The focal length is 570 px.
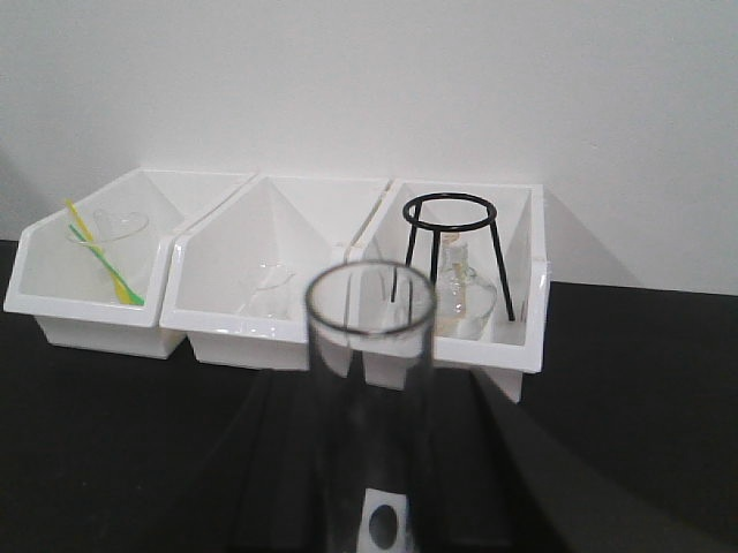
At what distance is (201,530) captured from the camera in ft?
0.224

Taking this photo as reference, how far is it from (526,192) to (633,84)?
5.36 inches

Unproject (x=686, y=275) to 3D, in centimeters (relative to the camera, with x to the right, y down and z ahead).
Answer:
(32.8, 1.9, 59.2)

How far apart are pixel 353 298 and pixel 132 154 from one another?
0.653 metres

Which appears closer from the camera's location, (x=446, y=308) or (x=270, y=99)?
(x=446, y=308)

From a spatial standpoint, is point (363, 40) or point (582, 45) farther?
point (363, 40)

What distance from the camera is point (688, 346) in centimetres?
51.6

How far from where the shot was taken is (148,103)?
2.132 feet

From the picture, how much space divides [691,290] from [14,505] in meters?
0.627

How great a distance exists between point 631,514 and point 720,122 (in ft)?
1.838

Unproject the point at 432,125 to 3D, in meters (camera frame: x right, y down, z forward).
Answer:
(0.067, -0.136, 0.585)

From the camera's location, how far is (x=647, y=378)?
0.479 meters

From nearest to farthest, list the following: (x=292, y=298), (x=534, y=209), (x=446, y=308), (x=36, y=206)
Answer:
(x=446, y=308) → (x=534, y=209) → (x=292, y=298) → (x=36, y=206)

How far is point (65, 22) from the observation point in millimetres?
629

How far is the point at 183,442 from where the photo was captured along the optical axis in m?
0.436

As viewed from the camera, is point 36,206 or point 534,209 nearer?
point 534,209

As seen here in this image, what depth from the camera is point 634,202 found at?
0.571 meters

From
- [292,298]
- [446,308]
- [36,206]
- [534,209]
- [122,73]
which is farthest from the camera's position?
[36,206]

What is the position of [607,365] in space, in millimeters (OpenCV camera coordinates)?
(207, 94, 497)

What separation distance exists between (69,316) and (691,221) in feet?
1.935

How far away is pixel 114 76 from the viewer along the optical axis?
644mm

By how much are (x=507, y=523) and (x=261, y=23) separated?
0.586 m

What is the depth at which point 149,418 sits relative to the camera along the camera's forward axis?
0.460 m
